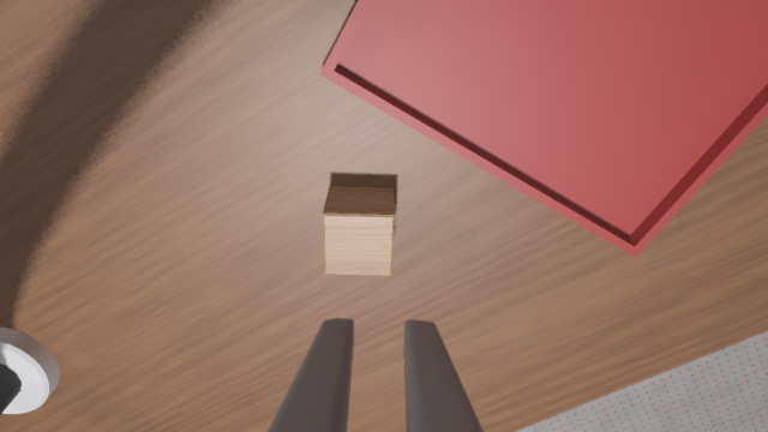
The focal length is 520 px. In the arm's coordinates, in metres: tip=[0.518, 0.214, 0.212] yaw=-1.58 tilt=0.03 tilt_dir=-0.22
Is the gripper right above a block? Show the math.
Block: at (359, 231)
Spot straight below the gripper: (382, 82)
Error right in the image ≈ -0.014 m
Error up in the image ≈ -0.095 m
Image right, in the arm's axes = (cos(yaw), sin(yaw)) = (cos(-1.58), sin(-1.58)) = (-0.009, -1.000)
Image up, in the arm's axes = (-sin(yaw), cos(yaw)) = (1.000, -0.009)
Move = error right × image right + error up × image up = -0.014 × (-0.009, -1.000) + (-0.095) × (1.000, -0.009) = (-0.095, 0.015) m
New position = tip + move = (0.518, 0.214) + (-0.095, 0.015) = (0.423, 0.229) m
Length of the move = √((-0.095)² + 0.015²) = 0.096 m
Lined up (within 0.02 m)? 0.096 ≥ 0.02, so no
